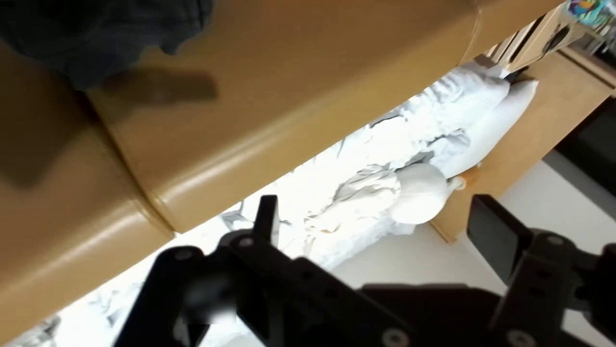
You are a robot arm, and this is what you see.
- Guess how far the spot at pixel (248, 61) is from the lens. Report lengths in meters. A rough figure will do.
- 0.46 m or so.
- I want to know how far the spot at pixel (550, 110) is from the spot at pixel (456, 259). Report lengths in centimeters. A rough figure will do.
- approx 111 cm
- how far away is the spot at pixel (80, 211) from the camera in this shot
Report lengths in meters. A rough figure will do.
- Roughly 0.40 m from the viewpoint.
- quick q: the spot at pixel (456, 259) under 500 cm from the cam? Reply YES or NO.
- YES.
